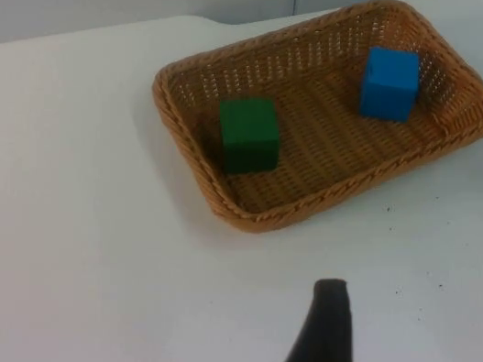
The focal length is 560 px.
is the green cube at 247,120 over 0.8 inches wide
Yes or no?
yes
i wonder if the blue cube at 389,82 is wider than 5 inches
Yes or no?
no
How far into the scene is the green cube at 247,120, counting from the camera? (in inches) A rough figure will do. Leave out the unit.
19
